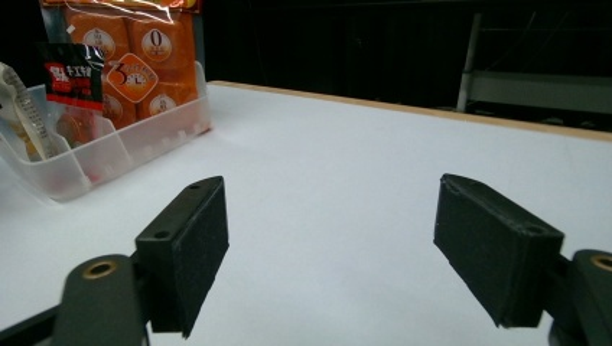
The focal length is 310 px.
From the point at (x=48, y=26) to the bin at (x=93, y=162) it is 194 millimeters.
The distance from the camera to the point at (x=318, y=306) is 198 millimeters.
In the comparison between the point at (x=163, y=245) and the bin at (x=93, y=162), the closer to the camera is the point at (x=163, y=245).
